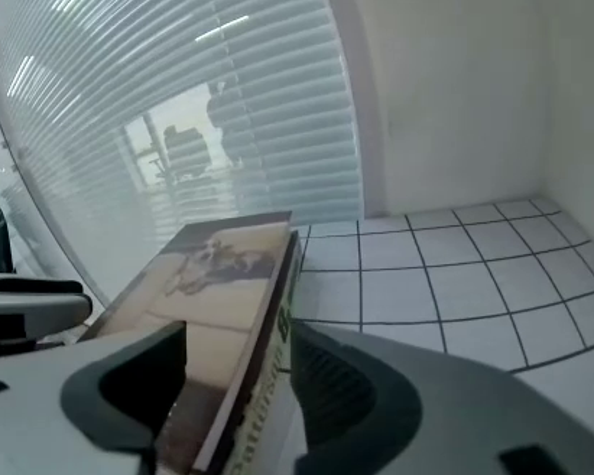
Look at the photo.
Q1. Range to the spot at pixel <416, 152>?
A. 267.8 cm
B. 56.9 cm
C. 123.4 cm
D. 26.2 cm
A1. D

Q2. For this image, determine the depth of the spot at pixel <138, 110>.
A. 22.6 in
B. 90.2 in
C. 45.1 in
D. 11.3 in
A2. D

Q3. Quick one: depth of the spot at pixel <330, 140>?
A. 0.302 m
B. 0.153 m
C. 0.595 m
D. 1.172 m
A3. A

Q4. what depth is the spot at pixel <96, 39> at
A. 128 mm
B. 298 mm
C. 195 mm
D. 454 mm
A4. C

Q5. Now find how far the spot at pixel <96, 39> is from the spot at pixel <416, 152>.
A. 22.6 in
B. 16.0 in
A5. A

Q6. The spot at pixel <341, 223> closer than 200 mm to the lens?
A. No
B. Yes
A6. A

